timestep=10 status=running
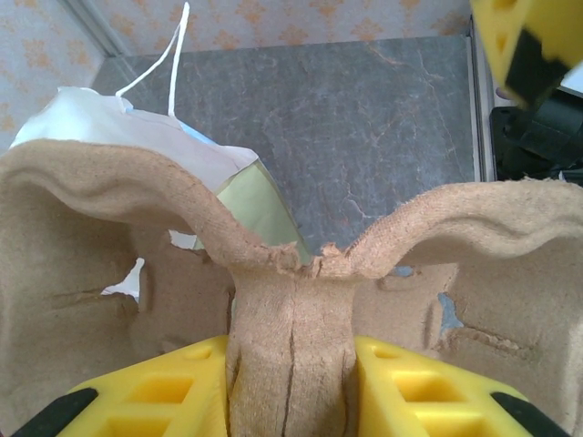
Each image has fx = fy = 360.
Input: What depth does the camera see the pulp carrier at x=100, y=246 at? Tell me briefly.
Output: The pulp carrier at x=100, y=246 sits 10.9 cm from the camera.
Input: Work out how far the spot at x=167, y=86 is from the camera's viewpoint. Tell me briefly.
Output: The spot at x=167, y=86 is at a depth of 67.7 cm.
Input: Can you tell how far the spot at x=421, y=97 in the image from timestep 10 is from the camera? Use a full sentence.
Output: Relative to the camera, the spot at x=421, y=97 in the image from timestep 10 sits at a depth of 54.8 cm.
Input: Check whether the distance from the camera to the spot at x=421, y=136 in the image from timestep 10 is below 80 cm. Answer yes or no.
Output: Yes
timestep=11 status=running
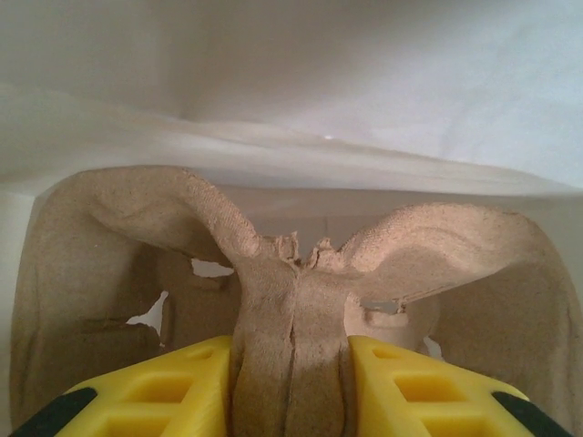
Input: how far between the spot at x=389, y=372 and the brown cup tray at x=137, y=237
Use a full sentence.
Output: The segment joining the spot at x=389, y=372 and the brown cup tray at x=137, y=237 has a length of 7.6 cm.
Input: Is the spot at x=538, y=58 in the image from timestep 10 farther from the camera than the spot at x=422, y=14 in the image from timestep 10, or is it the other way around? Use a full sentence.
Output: When the spot at x=538, y=58 in the image from timestep 10 and the spot at x=422, y=14 in the image from timestep 10 are compared by camera distance, the farther is the spot at x=422, y=14 in the image from timestep 10.
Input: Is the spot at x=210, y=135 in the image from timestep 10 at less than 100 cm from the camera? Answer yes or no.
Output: Yes
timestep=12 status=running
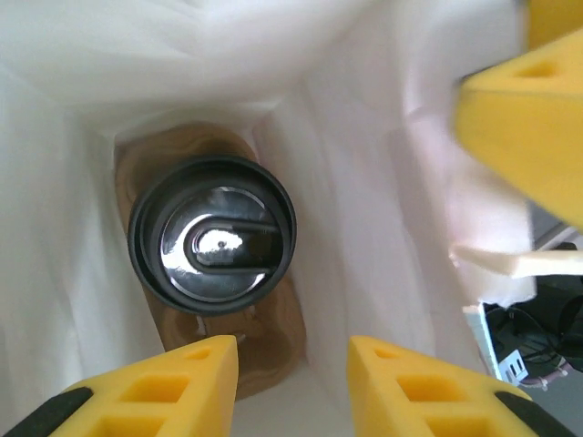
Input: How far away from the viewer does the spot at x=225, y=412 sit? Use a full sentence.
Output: From the viewpoint of this photo, the spot at x=225, y=412 is 7.9 cm away.
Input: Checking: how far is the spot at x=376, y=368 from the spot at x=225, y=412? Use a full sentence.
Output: As the crow flies, the spot at x=376, y=368 to the spot at x=225, y=412 is 3.5 cm.
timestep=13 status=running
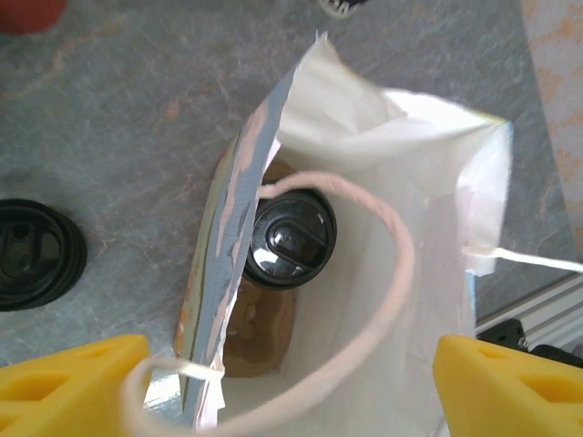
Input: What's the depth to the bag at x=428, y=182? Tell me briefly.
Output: The bag at x=428, y=182 sits 21.5 cm from the camera.
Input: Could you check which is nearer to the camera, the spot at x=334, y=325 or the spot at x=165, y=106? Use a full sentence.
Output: Comparing the spot at x=334, y=325 and the spot at x=165, y=106, the smaller distance from the camera belongs to the spot at x=334, y=325.
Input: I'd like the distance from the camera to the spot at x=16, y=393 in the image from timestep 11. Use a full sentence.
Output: The range from the camera to the spot at x=16, y=393 in the image from timestep 11 is 10.5 cm.
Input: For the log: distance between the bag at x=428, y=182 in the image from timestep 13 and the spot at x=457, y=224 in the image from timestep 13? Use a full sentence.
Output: Measured in 3D, the distance from the bag at x=428, y=182 in the image from timestep 13 to the spot at x=457, y=224 in the image from timestep 13 is 3.8 cm.
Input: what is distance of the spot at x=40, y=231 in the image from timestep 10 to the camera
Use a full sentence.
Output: The distance from the camera to the spot at x=40, y=231 in the image from timestep 10 comes out to 9.5 cm.
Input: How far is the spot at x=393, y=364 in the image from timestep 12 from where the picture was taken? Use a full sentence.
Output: The depth of the spot at x=393, y=364 in the image from timestep 12 is 7.3 cm.
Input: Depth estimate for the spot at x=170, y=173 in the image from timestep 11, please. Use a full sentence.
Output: The picture puts the spot at x=170, y=173 in the image from timestep 11 at a depth of 8.7 cm.
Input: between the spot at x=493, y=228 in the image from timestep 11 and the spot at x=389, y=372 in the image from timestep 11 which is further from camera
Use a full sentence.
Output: Between the spot at x=493, y=228 in the image from timestep 11 and the spot at x=389, y=372 in the image from timestep 11, the more distant from the lens is the spot at x=493, y=228 in the image from timestep 11.
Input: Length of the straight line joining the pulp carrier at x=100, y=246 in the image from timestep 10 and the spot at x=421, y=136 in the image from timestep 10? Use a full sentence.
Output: In the real scene, the pulp carrier at x=100, y=246 in the image from timestep 10 and the spot at x=421, y=136 in the image from timestep 10 are separated by 49.9 cm, point to point.
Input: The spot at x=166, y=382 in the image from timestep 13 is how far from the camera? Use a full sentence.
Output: The range from the camera to the spot at x=166, y=382 in the image from timestep 13 is 36.9 cm.
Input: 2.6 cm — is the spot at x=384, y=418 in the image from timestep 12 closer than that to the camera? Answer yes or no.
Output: No
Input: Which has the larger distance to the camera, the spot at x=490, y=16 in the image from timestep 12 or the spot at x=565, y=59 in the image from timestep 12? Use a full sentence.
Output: Of the spot at x=490, y=16 in the image from timestep 12 and the spot at x=565, y=59 in the image from timestep 12, the one farther from the camera is the spot at x=490, y=16 in the image from timestep 12.
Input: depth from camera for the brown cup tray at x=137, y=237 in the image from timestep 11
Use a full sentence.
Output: The brown cup tray at x=137, y=237 in the image from timestep 11 lies at roughly 10.4 cm from the camera.
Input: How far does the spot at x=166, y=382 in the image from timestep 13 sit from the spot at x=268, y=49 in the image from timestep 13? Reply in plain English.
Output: Straight-line distance, the spot at x=268, y=49 in the image from timestep 13 to the spot at x=166, y=382 in the image from timestep 13: 38.6 cm.
